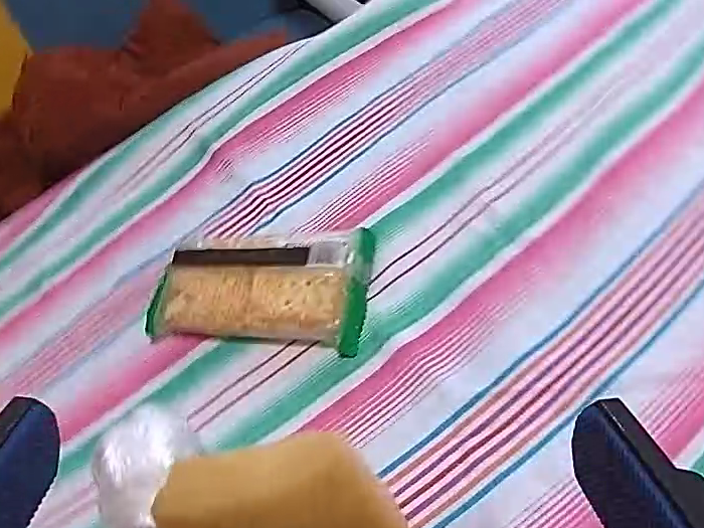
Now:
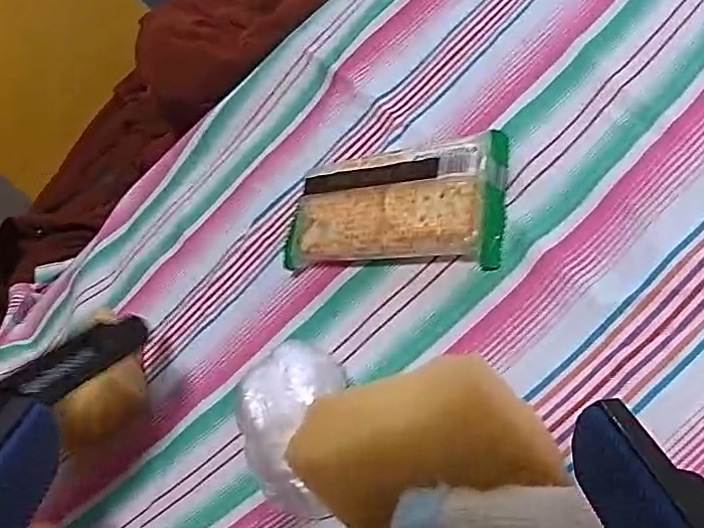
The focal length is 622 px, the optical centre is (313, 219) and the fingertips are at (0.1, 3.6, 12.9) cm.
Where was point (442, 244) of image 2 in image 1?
[303, 329]
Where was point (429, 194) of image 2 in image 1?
[297, 280]
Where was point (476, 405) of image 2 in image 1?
[338, 478]
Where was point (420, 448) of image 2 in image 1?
[283, 513]
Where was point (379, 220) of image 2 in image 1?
[245, 299]
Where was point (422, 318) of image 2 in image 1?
[279, 395]
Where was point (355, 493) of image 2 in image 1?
out of view
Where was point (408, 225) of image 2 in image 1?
[273, 307]
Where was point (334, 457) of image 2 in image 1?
[199, 515]
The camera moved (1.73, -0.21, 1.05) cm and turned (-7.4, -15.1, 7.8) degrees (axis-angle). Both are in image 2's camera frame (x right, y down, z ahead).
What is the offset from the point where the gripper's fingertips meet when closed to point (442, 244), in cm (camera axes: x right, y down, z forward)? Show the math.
Same point in image 1: (303, 329)
Lens distortion: small
Without the rotation = (303, 329) rotated by (7.4, 15.1, -7.8) degrees = (479, 239)
Shift in x = 479 - 442 = 37 px
Pixels from centre = 479 - 313 = 166 px
Depth = (focal length × move right - pixels from centre × move ahead) / shift = (622 × 1.73 - 166 × 1.05) / 37 = (1076.06 - 174.3) / 37 = 901.76 / 37 = 24.4 cm
Right of the camera = (x - centre x) × depth / focal length = (442 - 313) × 24.4 / 622 = 5.1 cm
Down from the camera = (y - centre y) × depth / focal length = (244 - 219) × 24.4 / 622 = 1.0 cm
Offset = (right, down, depth) - fingertips = (5.1, 1.0, 24.4) - (0.1, 3.6, 12.9) = (5.0, -2.6, 11.5) cm
Between the fingers? no
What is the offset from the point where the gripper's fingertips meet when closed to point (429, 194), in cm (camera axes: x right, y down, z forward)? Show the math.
Same point in image 1: (297, 280)
Lens distortion: small
Without the rotation = (297, 280) rotated by (7.4, 15.1, -7.8) degrees = (466, 190)
Shift in x = 466 - 429 = 37 px
Pixels from centre = 466 - 313 = 153 px
Depth = (focal length × move right - pixels from centre × move ahead) / shift = (622 × 1.73 - 153 × 1.05) / 37 = (1076.06 - 160.65) / 37 = 915.41 / 37 = 24.7 cm
Right of the camera = (x - centre x) × depth / focal length = (429 - 313) × 24.7 / 622 = 4.6 cm
Down from the camera = (y - centre y) × depth / focal length = (194 - 219) × 24.7 / 622 = -1.0 cm
Offset = (right, down, depth) - fingertips = (4.6, -1.0, 24.7) - (0.1, 3.6, 12.9) = (4.5, -4.6, 11.8) cm
Between the fingers? no
